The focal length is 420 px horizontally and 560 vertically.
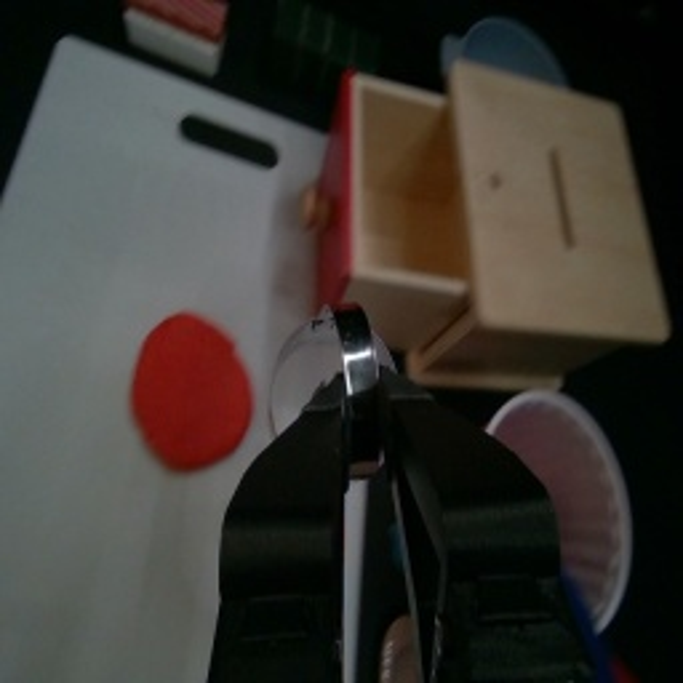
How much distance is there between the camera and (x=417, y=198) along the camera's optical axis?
38.7cm

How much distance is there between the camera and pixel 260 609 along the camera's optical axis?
0.230ft

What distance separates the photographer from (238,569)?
0.230ft

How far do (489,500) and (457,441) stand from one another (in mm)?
18

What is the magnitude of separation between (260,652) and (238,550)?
12mm

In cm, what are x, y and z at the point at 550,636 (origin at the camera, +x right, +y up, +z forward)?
(3.4, -3.6, 6.7)

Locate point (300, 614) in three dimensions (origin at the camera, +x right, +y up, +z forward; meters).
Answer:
(-0.007, -0.034, 0.070)

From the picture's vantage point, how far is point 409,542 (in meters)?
0.11

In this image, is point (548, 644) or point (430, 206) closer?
point (548, 644)

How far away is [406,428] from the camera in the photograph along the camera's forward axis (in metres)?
0.10

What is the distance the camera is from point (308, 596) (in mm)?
71

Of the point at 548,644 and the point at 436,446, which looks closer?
the point at 548,644

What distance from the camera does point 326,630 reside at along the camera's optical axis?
6.8 cm

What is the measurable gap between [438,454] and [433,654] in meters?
0.04

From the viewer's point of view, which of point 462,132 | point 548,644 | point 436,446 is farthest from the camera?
point 462,132

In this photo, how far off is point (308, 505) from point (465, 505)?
1.11 inches

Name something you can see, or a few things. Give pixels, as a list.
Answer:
- dark green sushi roll (278,28)

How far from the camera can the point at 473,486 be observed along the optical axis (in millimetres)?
79
